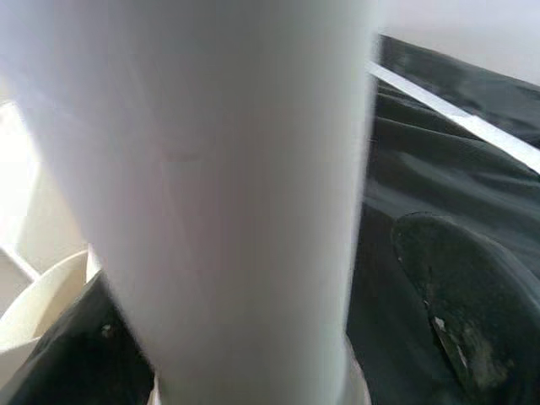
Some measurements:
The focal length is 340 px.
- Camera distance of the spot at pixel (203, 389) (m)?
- ~0.065m.
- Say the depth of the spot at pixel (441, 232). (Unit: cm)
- ~7.7cm.
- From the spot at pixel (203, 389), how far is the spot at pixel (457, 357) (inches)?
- ~2.1in.
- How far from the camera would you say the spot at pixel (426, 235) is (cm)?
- ~8.2cm.
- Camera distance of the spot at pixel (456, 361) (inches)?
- ~2.8in.
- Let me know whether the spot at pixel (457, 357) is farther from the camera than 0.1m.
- Nope.
